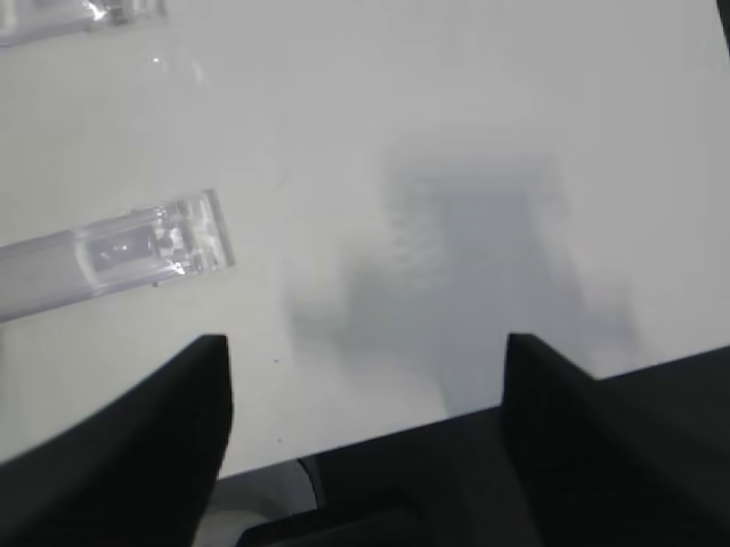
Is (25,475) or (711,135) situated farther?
(711,135)

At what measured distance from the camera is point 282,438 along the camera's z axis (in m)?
0.267

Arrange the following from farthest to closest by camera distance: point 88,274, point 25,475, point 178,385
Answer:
1. point 88,274
2. point 178,385
3. point 25,475

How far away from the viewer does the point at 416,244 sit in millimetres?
272

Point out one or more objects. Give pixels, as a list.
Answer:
- clear holder (114,256)

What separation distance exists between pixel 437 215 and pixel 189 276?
12.3 cm

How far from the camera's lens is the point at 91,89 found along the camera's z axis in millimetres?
268

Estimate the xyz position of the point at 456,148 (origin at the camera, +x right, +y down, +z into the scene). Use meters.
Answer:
(0.043, -0.053, 0.274)

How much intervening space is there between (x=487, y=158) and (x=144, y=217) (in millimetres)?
169

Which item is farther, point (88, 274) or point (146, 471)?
point (88, 274)

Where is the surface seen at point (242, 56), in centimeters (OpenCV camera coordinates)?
(-6.1, -9.7, 27.0)

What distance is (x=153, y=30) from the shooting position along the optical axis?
26.8cm

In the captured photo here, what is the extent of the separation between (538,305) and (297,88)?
0.159 m

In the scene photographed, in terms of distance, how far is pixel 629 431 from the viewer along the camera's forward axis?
0.260 feet

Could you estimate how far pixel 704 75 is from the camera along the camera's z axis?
27.8 centimetres

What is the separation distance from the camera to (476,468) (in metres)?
0.278

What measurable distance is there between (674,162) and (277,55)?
0.202 meters

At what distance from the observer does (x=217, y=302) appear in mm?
269
